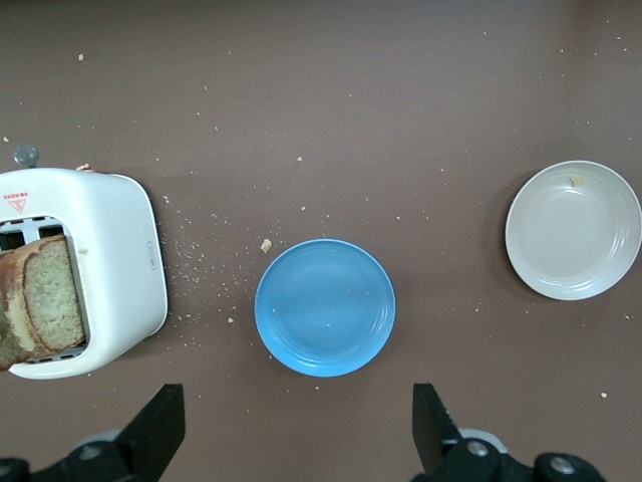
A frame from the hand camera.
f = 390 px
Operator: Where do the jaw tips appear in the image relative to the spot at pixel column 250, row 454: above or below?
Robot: The jaw tips appear above the spot at pixel column 250, row 454 in the image.
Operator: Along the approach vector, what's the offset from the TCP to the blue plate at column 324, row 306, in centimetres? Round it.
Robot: About 39 centimetres, forward only.
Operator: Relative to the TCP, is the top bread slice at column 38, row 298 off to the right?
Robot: no
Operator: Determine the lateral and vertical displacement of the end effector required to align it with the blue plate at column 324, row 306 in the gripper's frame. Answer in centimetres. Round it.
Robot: The in-plane displacement from the gripper axis to the blue plate at column 324, row 306 amounts to 1 centimetre right and 6 centimetres down.
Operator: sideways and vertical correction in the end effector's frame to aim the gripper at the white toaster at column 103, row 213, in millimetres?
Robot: The gripper should go 228 millimetres left and 74 millimetres up.
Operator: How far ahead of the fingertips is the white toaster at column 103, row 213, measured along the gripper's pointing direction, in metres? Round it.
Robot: 0.26 metres ahead.
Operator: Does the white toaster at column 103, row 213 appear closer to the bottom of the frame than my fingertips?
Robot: No.
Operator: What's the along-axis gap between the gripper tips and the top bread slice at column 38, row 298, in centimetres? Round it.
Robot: It's 18 centimetres.
